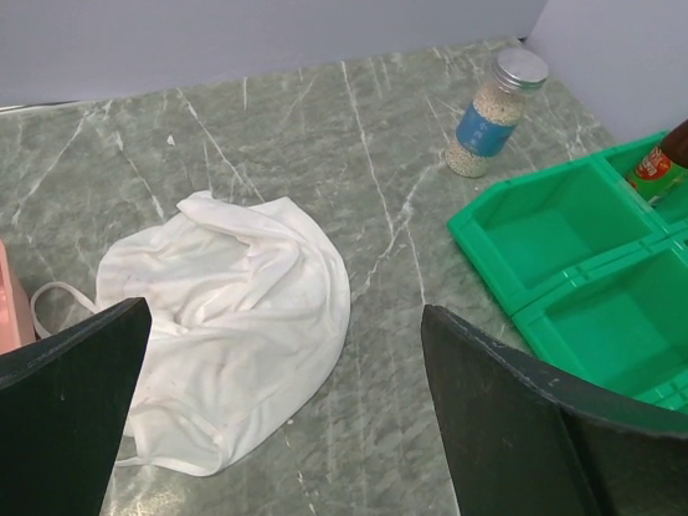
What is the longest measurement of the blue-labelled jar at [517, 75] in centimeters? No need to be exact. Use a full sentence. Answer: In the real world, the longest dimension of the blue-labelled jar at [517, 75] is about 16 centimeters.
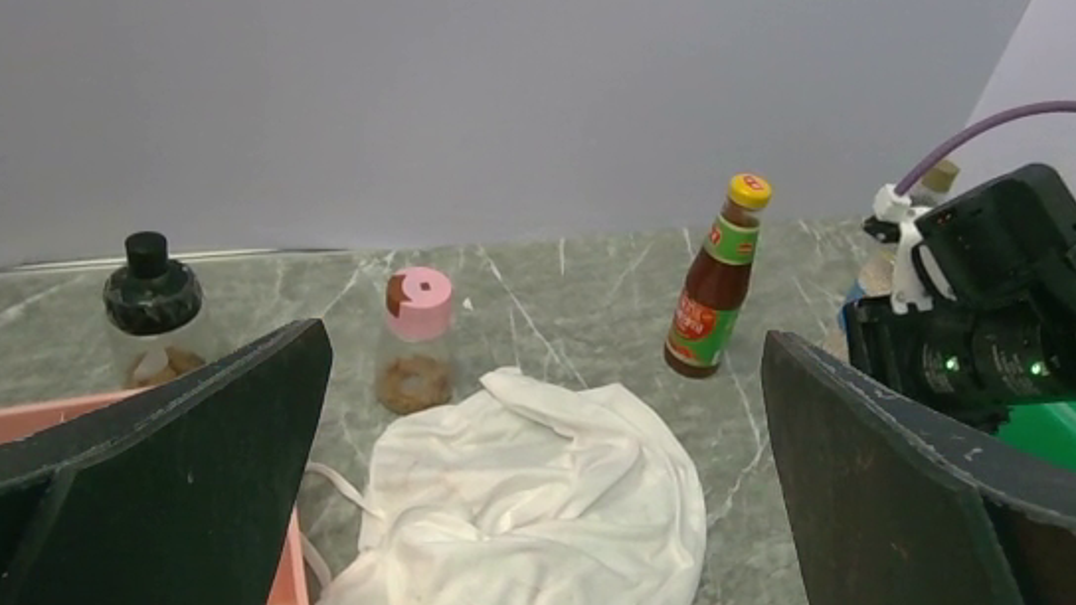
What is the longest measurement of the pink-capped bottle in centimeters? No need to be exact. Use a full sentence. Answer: In the real world, the longest dimension of the pink-capped bottle is about 11 centimeters.
